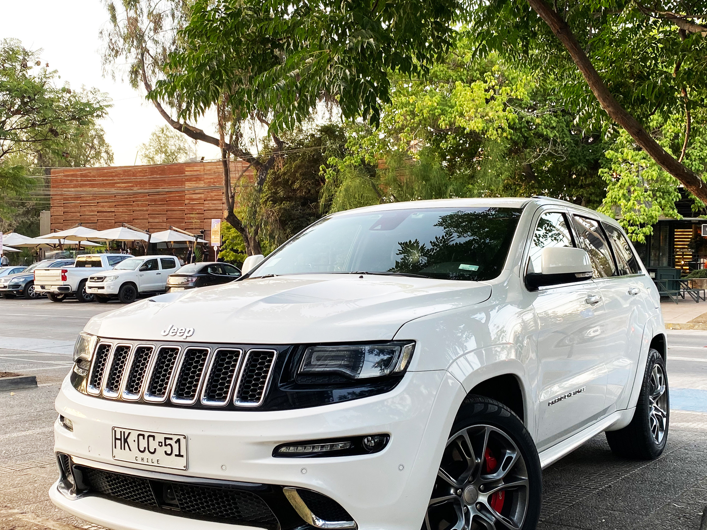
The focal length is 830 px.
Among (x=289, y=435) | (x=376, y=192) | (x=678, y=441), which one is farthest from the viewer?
(x=376, y=192)

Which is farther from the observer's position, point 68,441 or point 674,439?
point 674,439

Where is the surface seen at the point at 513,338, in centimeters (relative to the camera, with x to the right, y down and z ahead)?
(74, 34, 382)

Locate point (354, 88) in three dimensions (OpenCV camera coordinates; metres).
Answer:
(0.01, -0.96, 4.55)

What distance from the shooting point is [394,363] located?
10.4 feet

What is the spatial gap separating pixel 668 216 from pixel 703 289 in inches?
119

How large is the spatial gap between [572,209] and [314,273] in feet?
6.06

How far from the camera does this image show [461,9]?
19.4ft

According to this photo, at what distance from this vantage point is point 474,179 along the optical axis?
26.2m

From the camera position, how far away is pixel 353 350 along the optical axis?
318 cm

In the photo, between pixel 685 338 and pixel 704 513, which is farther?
pixel 685 338

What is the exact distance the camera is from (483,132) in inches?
965

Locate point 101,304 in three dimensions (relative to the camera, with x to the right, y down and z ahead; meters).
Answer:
(-9.07, 1.42, 29.96)

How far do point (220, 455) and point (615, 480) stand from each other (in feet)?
10.7

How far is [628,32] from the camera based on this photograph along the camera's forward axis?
6400 millimetres

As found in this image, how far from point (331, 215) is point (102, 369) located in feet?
7.39

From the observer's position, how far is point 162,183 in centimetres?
4464

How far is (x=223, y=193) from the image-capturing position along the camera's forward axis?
41655mm

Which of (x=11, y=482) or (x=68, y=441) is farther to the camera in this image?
(x=11, y=482)

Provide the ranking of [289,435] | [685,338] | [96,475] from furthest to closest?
1. [685,338]
2. [96,475]
3. [289,435]

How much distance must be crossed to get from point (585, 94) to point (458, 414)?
3.84m

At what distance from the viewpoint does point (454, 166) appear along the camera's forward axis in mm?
27344

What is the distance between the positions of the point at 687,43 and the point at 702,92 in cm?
59
